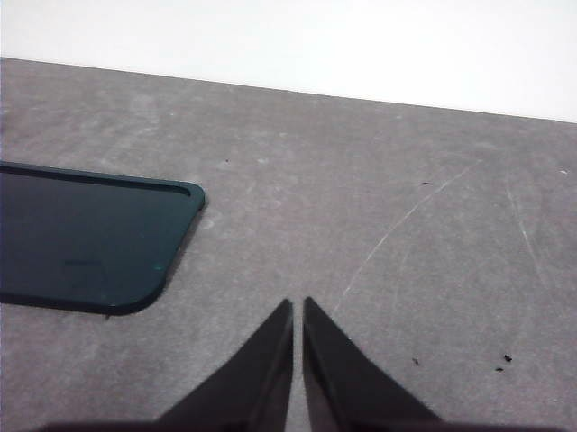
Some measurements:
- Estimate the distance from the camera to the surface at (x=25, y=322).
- 24.6 cm.
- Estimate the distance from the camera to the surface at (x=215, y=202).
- 37.9 cm.
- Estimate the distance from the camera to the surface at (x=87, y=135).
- 47.0 cm.
